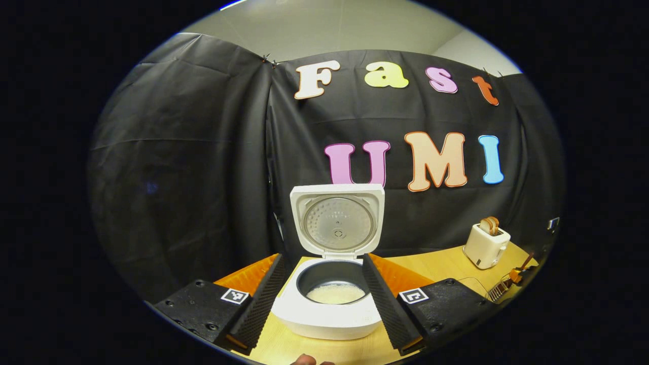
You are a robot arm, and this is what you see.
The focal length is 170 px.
> the depth at point x=235, y=133? Reply in plain English.
The camera's distance to point x=235, y=133 comes out to 0.600 metres.
> Distance from camera to point x=343, y=153: does it exceed 0.4 metres? Return a boolean.
True
> Looking at this photo, what's the depth of point x=295, y=109? Reply in plain English.
The z-distance from the camera to point x=295, y=109 is 0.775 metres.
> Need to know how much deeper point x=252, y=161 is than point x=221, y=199. Reply in plain English.
Seen from the camera, point x=252, y=161 lies further off than point x=221, y=199 by about 0.131 metres.
> Does point x=266, y=226 fall at a range of less than 1 metre from the camera? Return a boolean.
True
> Let me know the depth of point x=195, y=197. Reply in plain English.
The photo places point x=195, y=197 at a depth of 0.443 metres.
> Point x=235, y=133 to point x=195, y=197, how far? Reply in plain English.
The direct distance between point x=235, y=133 and point x=195, y=197 works out to 0.354 metres.
